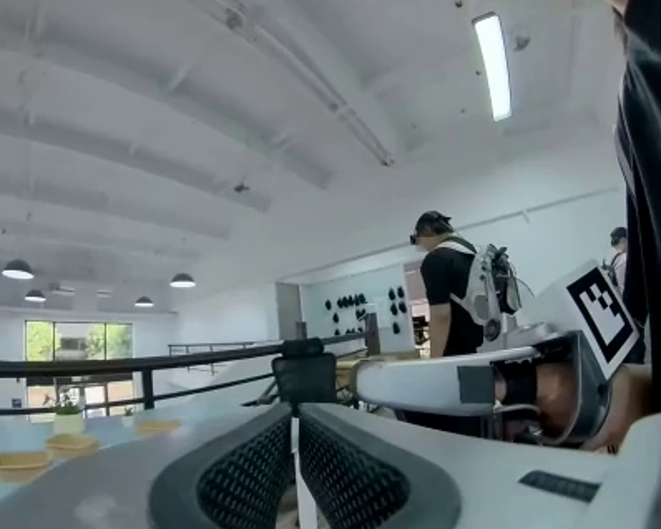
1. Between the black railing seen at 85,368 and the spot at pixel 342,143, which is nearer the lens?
The black railing seen at 85,368 is closest.
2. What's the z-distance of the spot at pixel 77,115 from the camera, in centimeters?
It's roughly 187.7 cm from the lens.
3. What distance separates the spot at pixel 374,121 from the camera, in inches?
Its depth is about 111.7 in.
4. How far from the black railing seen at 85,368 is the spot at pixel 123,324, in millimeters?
6571 mm or so.
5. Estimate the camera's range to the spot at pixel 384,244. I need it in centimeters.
370.2 cm or so.
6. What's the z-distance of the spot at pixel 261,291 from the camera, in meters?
About 5.209 m from the camera.
